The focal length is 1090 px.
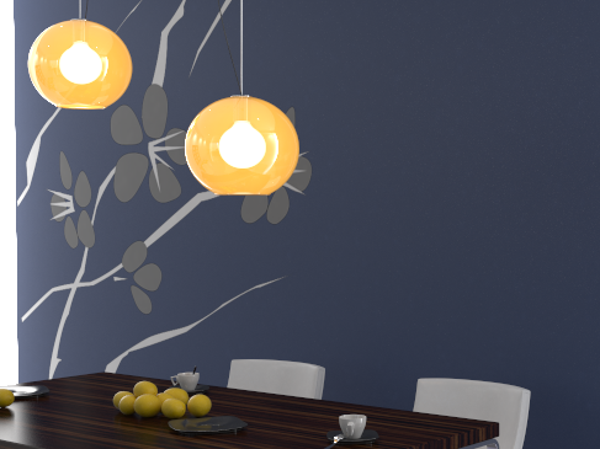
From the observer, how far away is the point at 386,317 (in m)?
5.05

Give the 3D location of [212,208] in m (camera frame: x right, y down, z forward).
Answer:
(-0.45, -0.08, 5.84)

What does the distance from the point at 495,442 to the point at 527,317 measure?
1.14 metres

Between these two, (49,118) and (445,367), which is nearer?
(445,367)

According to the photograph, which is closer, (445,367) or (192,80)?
(445,367)

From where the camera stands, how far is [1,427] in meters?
3.61

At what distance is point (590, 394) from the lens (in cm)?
433

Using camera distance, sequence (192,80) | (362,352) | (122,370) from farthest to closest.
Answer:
1. (122,370)
2. (192,80)
3. (362,352)

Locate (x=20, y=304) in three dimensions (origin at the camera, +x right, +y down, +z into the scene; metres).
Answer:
(-1.73, 0.50, 7.02)

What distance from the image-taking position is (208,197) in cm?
585

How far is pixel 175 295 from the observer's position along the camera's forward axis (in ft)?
19.8

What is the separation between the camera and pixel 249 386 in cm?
504

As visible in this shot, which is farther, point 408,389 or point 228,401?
point 408,389

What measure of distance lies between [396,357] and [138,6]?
256 centimetres

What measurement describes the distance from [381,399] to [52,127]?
288 centimetres

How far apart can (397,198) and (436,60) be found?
2.13 ft

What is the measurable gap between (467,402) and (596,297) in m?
0.68

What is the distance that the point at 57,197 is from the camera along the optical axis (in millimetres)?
6752

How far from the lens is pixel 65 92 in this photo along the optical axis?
3931 mm

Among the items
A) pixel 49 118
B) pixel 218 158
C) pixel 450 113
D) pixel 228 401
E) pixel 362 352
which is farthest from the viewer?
pixel 49 118

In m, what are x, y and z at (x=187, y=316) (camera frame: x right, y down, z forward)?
(-0.60, 0.50, 5.97)

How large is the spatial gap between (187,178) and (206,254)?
0.42 m

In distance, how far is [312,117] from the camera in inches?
211
